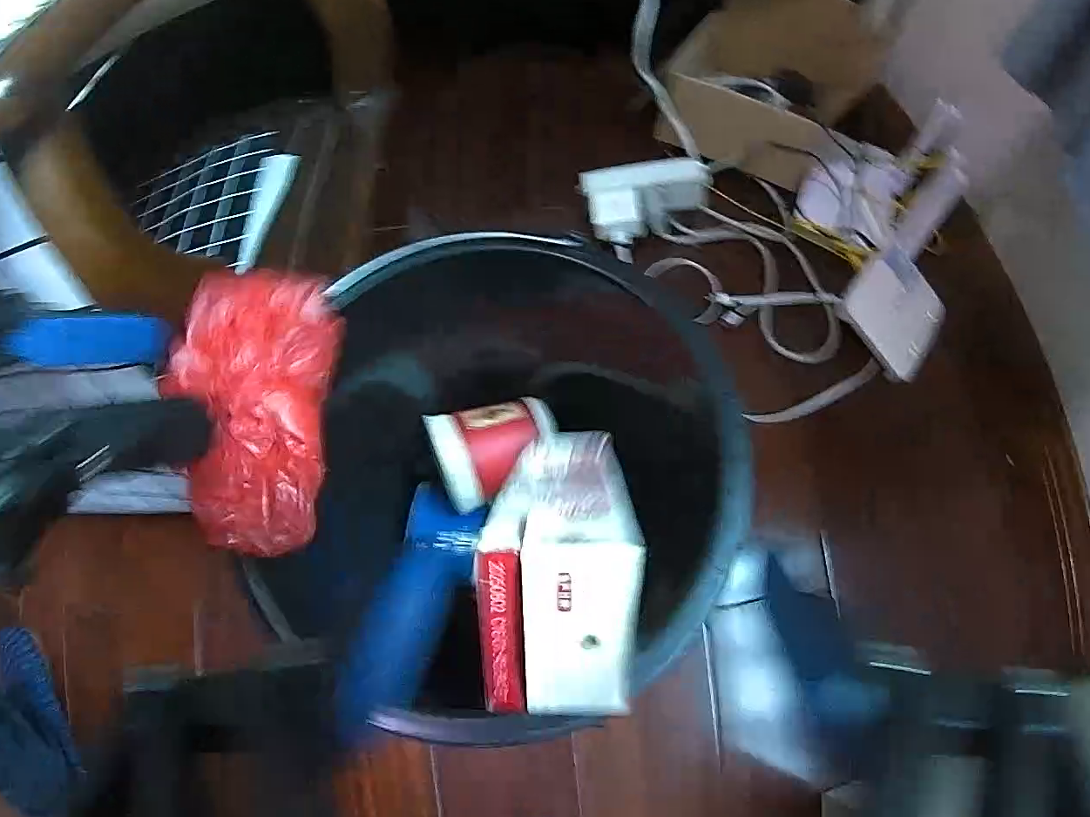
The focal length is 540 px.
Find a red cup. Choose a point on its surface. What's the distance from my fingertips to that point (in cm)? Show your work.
Where the fingertips would meet: at (591, 554), depth ≈ 12.9 cm
Red cup: at (478, 448), depth ≈ 35.5 cm
Ahead = object depth − fingertip depth = 35.5 − 12.9 = 22.6 cm
Right of the fingertips ≈ -7.4 cm
Down from the fingertips ≈ -0.9 cm
Straight-line distance = √(ahead² + right² + down²) = √(22.6² + (-7.4)² + (-0.9)²) = 23.8 cm
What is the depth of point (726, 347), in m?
0.531
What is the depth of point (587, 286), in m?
0.279
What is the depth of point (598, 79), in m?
0.729
